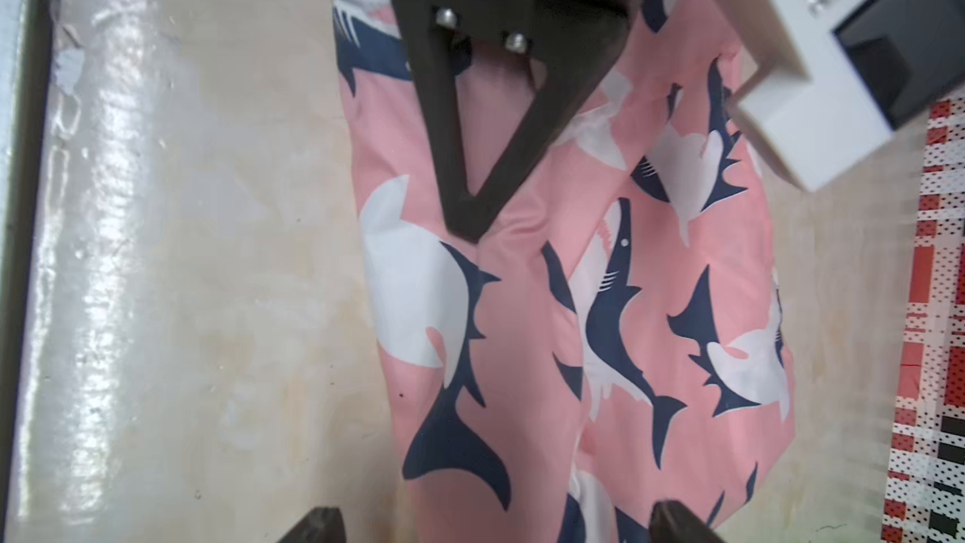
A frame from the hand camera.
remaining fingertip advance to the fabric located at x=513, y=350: 6.3 centimeters
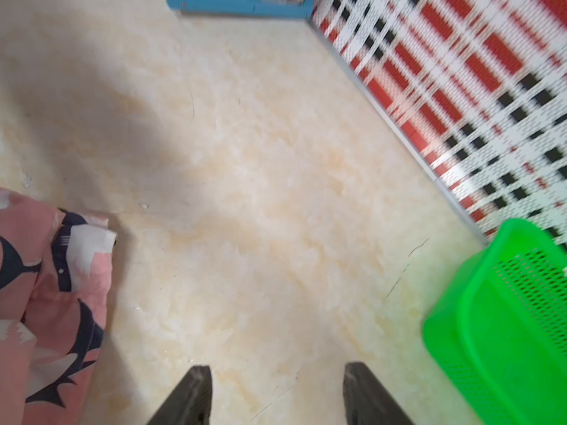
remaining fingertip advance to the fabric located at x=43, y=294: 13.9 centimeters
